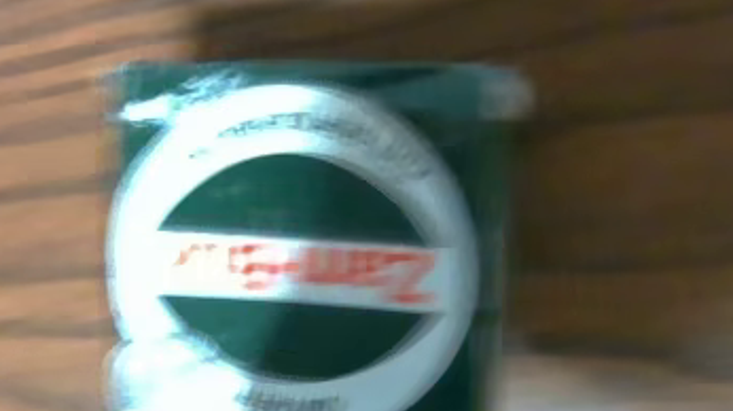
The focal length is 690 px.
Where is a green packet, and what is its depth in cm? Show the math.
Position in the image: (308, 225)
Edge pixels: (106, 259), (502, 269)
Size in the image = sqrt((502 - 106)**2 + (269 - 259)**2) = 396 px
Physical size ~ 6.2 cm
Distance = focal length * physical size / size in the image = 690 * 6.2 / 396 = 10.8 cm
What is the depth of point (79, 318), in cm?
14.4
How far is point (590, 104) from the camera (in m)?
0.115
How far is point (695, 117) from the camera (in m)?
0.112
